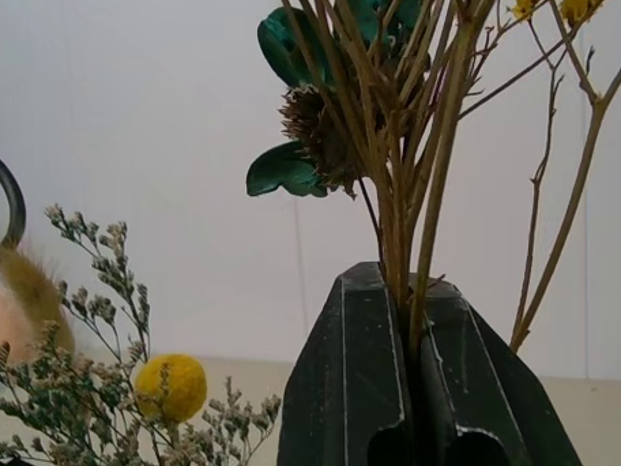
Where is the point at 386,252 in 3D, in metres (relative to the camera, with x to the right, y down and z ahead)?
(0.012, 0.003, 0.085)

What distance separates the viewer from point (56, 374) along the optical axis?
0.200 m

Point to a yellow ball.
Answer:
(170, 387)

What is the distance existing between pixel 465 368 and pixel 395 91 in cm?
4.5

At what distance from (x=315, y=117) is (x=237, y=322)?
2.448 ft

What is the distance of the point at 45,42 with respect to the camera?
2.814ft

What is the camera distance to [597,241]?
1.941 ft

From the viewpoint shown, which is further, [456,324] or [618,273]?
[618,273]

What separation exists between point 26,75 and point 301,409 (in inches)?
38.20

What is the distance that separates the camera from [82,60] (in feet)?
2.751

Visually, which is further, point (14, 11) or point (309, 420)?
point (14, 11)

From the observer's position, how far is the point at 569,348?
625 millimetres

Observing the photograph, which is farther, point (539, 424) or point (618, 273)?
point (618, 273)

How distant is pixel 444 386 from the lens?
6.4 centimetres

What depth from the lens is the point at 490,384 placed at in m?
0.064

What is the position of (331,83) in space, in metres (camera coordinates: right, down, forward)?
(0.004, -0.026, 0.092)

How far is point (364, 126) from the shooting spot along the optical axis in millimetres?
89

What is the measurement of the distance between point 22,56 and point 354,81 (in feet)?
3.106
